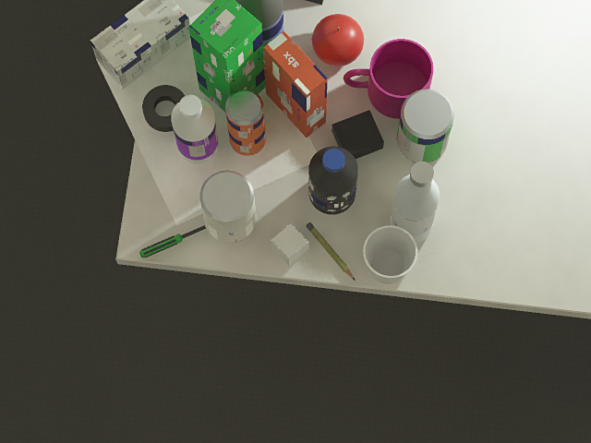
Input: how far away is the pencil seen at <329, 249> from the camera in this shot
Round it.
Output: 2.2 m
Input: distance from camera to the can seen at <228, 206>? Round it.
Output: 2.2 m
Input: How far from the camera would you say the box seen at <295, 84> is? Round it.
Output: 2.1 m
